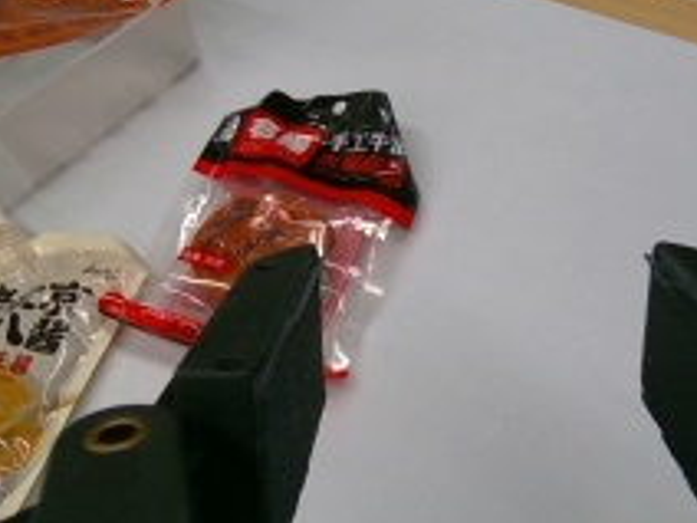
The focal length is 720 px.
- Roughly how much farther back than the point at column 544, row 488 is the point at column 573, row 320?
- about 39 mm
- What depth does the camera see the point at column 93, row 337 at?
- about 319 mm
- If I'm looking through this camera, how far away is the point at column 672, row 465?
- about 248 mm
